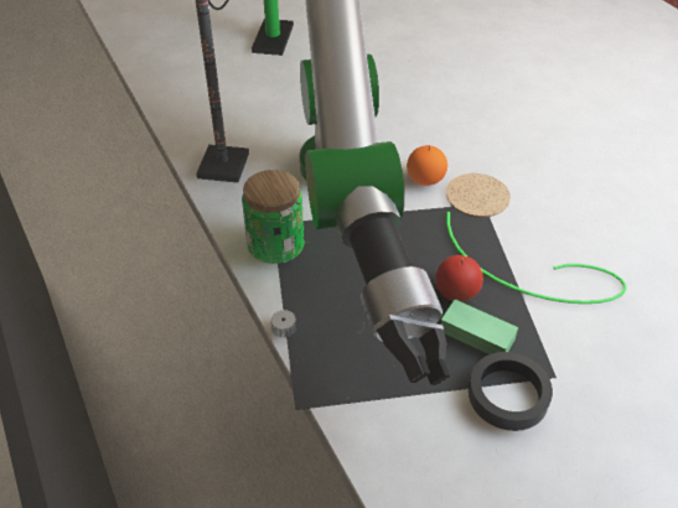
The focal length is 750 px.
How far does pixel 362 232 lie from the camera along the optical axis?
0.866 meters

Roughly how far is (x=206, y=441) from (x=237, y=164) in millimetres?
892

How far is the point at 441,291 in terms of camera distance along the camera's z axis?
1.036m

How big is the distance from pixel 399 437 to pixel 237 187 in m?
0.516

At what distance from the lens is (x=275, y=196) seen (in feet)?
3.386

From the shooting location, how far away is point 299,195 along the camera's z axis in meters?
1.050

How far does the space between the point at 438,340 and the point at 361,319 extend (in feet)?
0.700

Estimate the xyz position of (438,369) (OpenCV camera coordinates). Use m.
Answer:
(0.107, 0.125, 0.810)

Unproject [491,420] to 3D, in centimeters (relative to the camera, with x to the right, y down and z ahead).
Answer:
(18.6, 20.3, 91.5)

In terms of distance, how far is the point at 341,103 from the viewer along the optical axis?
932mm

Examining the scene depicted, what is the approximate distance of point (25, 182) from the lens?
253.5 centimetres

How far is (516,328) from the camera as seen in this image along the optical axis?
99.1 centimetres

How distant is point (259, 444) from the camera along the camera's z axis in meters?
1.862

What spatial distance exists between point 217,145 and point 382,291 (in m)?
0.519

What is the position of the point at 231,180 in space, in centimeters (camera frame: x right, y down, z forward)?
(-17.6, -12.1, 122.6)

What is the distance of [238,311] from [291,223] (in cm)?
114.2

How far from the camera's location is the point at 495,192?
121.1 cm

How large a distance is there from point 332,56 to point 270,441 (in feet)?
3.835
